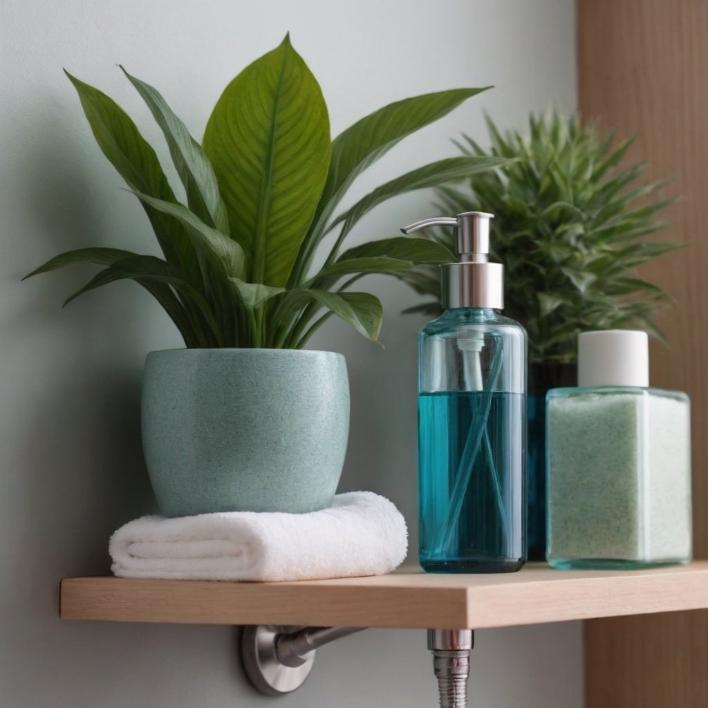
Operator: What's your best estimate of how long the white towel at [266, 542] is?
Robot: ~0.157 meters.
Operator: Set the gripper width for the metal pipe at [307, 642]: how wide is it?
Robot: ~0.017 meters.
Operator: What is the direct line distance between the ceramic flower pot at [245, 429] and the white plastic cap at [613, 358]?
Robot: ~0.245 meters.
Operator: gripper aperture needed for the white plastic cap?
Robot: ~0.043 meters.
Operator: Would a ruler show the ceramic flower pot at [245, 429] as wider than 0.06 meters?
Robot: Yes.
